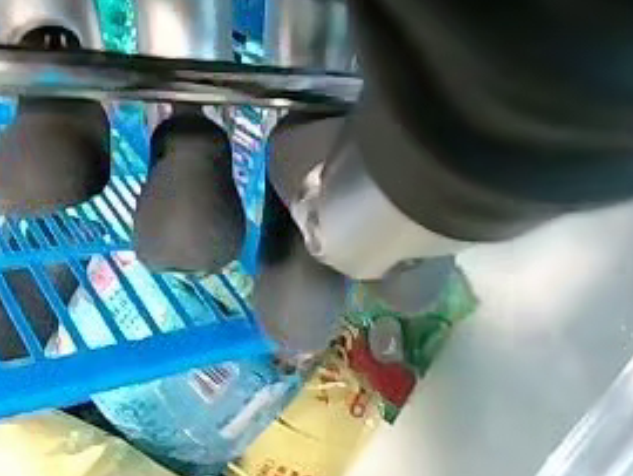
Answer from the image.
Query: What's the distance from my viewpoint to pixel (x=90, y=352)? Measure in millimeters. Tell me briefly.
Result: About 263 mm from the camera.
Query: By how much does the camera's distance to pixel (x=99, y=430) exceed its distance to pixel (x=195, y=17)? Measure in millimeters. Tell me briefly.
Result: 442 mm behind.
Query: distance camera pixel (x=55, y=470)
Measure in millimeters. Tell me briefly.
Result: 532 mm, roughly.
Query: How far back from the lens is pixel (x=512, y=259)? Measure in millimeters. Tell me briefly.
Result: The depth is 557 mm.
